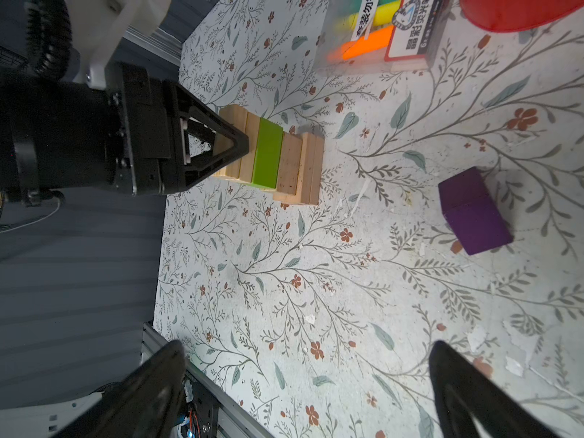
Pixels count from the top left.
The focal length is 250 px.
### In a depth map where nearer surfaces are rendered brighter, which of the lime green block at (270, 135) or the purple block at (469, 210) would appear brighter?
The purple block

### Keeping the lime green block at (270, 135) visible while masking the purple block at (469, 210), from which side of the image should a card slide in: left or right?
Right

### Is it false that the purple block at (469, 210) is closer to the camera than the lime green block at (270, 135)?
No

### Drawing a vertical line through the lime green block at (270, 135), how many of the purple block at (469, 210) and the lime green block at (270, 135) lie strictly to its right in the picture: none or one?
One

